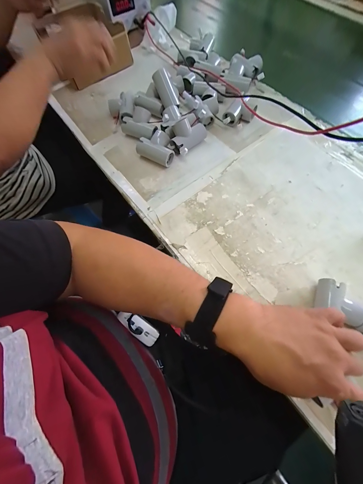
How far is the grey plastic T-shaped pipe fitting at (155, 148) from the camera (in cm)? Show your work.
Opposite edges: (140, 138), (174, 154)
True size: about 7.8 cm
Apparent size = sqrt((174 - 140)^2 + (154 - 138)^2) = 38 px
Focal length: about 220 px
Depth = focal length * true size / apparent size = 220 * 7.8 / 38 = 45.2 cm
